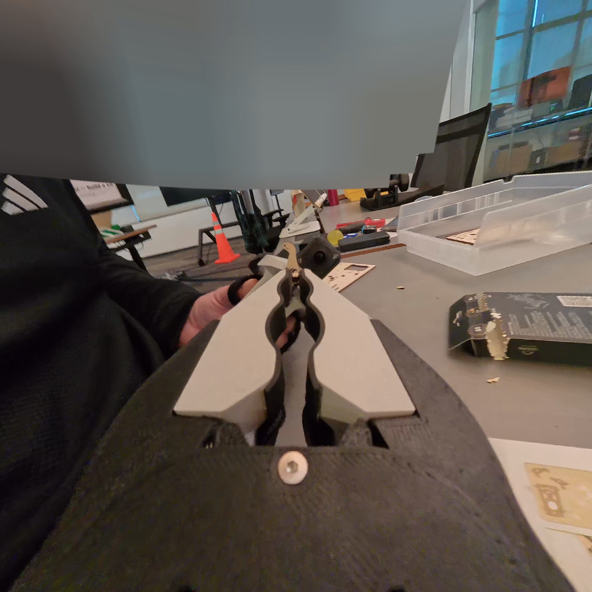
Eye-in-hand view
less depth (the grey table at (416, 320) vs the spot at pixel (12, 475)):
The spot at pixel (12, 475)
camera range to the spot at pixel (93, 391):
19 centimeters
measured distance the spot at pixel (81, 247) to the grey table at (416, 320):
37 centimeters
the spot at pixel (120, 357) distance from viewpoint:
22 centimeters
